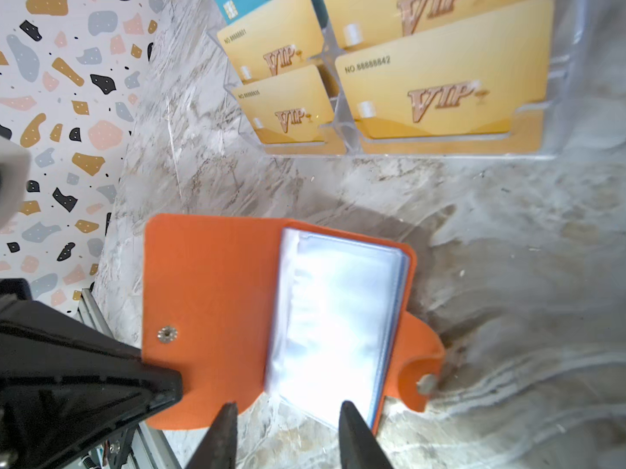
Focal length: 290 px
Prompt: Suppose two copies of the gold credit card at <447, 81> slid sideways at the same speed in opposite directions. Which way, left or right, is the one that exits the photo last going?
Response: Left

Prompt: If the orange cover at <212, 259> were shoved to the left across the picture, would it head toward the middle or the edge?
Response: The edge

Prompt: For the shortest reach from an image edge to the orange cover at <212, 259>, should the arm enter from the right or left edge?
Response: Left

